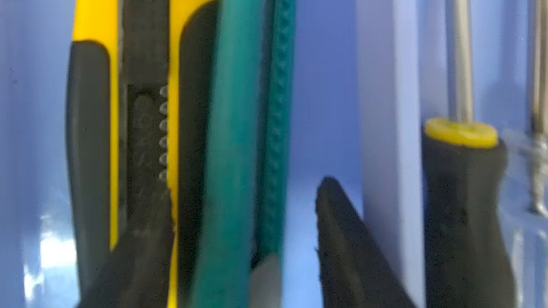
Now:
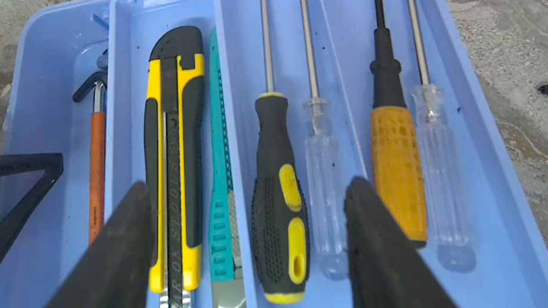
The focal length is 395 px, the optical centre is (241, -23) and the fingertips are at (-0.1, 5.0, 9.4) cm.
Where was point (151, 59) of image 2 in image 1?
out of view
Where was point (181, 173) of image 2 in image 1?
[172, 241]
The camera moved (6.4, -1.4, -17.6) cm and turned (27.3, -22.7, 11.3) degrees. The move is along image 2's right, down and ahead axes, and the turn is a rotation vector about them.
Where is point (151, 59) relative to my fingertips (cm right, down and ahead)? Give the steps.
Match in image 1: out of view, so can't triangulate
Estimated depth ~ 26.8 cm
Right of the camera ~ -6.1 cm
Down from the camera ~ 5.2 cm
Offset = (right, down, depth) - fingertips = (-6.1, 5.2, 26.8) - (-0.1, 5.0, 9.4) = (-6.0, 0.2, 17.4) cm
If I closed now, would that point be between the fingertips? no
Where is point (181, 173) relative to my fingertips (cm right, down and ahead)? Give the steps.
Match in image 1: (172, 241)
Lens distortion: small
Corrected for the turn = (172, 241) rotated by (-27.3, 22.7, -11.3) degrees = (469, 722)
Parallax in y = 722 - 173 = 549 px
Pixels from centre = 722 - (-23) = 745 px
Depth = (focal length * move down - pixels from centre * move ahead) / parallax = (395 * (-1.4) - 745 * (-17.6)) / 549 = (-553 - (-13112)) / 549 = 12559 / 549 = 22.9 cm
Right of the camera ~ -3.4 cm
Down from the camera ~ 10.6 cm
Offset = (right, down, depth) - fingertips = (-3.4, 10.6, 22.9) - (-0.1, 5.0, 9.4) = (-3.3, 5.6, 13.5) cm
If I closed now, would that point be between the fingertips? no
